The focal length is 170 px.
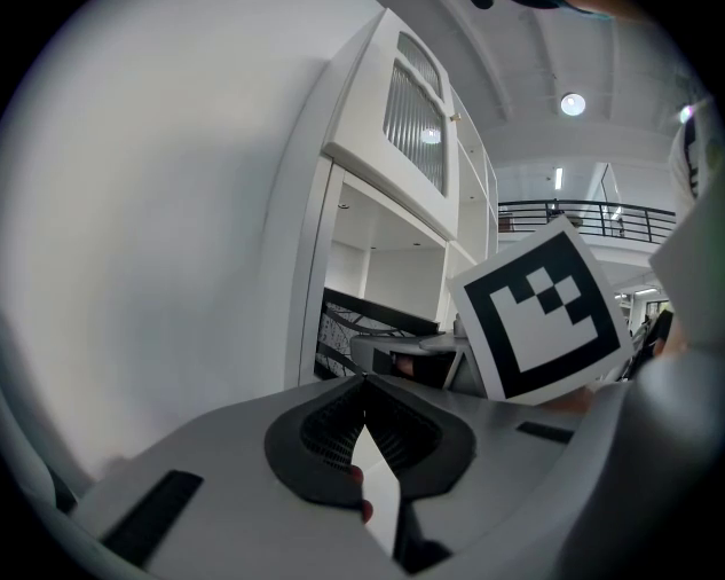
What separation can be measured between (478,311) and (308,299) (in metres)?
0.134

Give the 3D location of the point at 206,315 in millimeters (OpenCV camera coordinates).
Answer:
(-251, 42, 222)

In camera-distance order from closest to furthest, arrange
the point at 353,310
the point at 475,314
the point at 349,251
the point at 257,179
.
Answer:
the point at 475,314
the point at 353,310
the point at 257,179
the point at 349,251

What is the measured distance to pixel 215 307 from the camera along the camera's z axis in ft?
0.756

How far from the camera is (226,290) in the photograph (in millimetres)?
238

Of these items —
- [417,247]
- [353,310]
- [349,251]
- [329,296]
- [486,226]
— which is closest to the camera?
[353,310]

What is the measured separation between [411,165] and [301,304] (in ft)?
0.757

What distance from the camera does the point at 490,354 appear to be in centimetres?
6.0

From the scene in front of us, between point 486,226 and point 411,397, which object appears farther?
point 486,226

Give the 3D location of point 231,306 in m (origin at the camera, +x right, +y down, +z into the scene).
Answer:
(-0.215, 0.027, 0.245)

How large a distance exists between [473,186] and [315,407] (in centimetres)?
78.5

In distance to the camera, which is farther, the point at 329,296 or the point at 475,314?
the point at 329,296

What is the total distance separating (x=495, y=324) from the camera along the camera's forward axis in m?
0.061

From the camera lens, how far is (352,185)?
6.70 inches

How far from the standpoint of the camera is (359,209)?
0.226 m

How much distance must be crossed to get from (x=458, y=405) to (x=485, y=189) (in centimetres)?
85.8

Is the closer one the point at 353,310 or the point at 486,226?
the point at 353,310

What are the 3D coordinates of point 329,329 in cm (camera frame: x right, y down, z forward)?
(-4.0, 4.7, 20.1)

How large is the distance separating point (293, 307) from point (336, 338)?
69 millimetres

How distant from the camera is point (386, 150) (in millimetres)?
173

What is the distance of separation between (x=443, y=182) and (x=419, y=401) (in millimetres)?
358

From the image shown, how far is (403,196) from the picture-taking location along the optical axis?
8.20 inches

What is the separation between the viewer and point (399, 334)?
0.146 meters
